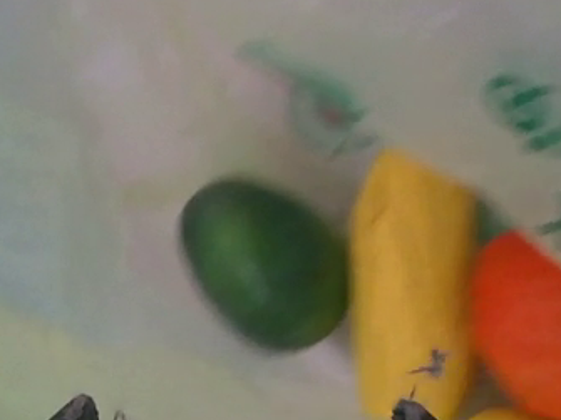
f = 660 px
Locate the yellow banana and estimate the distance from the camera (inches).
x=412, y=285, 9.9 in
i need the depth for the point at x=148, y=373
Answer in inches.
About 13.3 in
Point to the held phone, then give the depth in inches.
Held phone not visible
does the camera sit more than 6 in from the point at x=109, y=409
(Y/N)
Y
